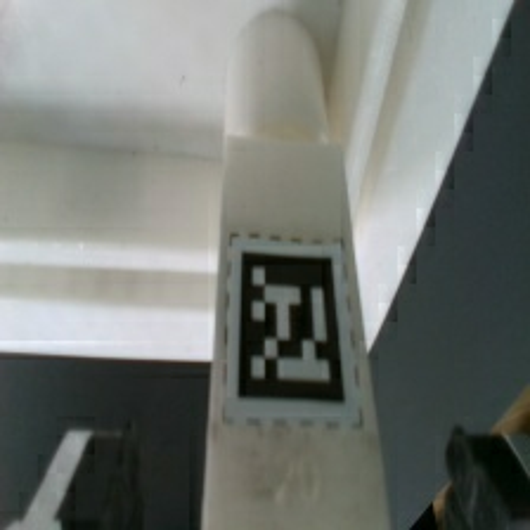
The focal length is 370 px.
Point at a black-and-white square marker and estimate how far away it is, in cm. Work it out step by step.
Pixel: (289, 346)
Edges: (227, 328), (348, 331)
Apparent size = sqrt((348 - 227)^2 + (331 - 328)^2) = 121 px
Real size: about 2.5 cm
Depth = focal length * real size / apparent size = 370 * 2.5 / 121 = 7.6 cm
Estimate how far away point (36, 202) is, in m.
0.122
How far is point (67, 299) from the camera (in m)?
0.134
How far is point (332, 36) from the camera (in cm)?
12.2
